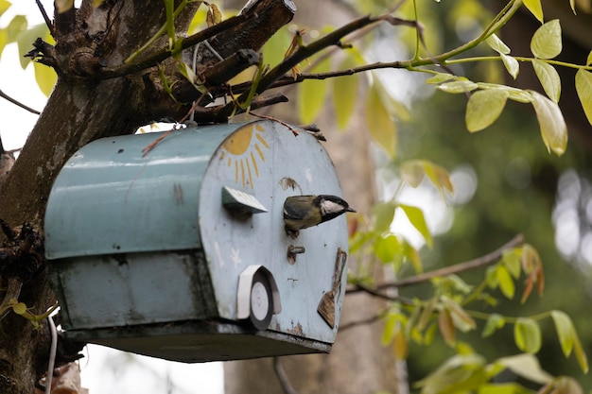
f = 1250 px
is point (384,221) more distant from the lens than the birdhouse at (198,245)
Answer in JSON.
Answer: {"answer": true}
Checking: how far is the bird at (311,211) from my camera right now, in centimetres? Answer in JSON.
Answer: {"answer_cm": 107.7}
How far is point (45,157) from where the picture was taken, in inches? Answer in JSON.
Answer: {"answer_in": 43.1}
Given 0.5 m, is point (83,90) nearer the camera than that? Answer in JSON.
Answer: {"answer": false}
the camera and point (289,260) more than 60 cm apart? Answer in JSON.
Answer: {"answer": true}
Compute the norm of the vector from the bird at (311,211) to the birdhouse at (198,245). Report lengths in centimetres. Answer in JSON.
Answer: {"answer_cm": 15.1}
